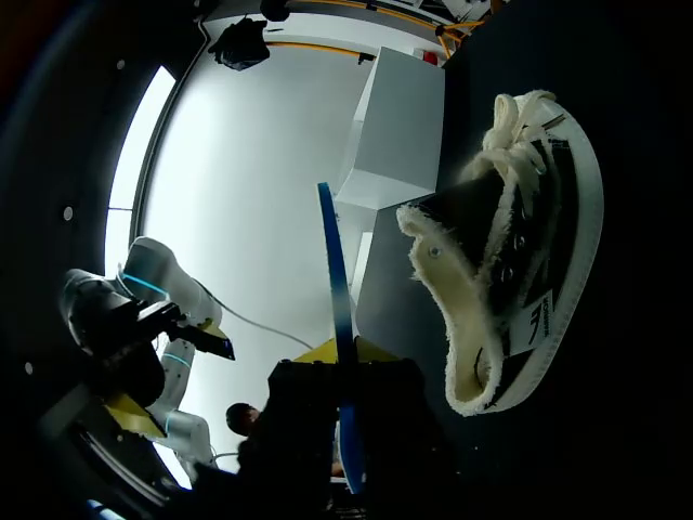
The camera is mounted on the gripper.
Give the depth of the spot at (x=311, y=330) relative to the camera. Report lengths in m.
about 1.586 m
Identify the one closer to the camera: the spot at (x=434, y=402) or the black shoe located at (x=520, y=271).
the black shoe located at (x=520, y=271)
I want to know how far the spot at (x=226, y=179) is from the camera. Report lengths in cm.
about 140.1 cm
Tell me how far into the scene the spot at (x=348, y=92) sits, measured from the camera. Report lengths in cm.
about 139.9 cm
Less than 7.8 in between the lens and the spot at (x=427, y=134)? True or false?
false
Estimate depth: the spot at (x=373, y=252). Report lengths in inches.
about 26.6 in
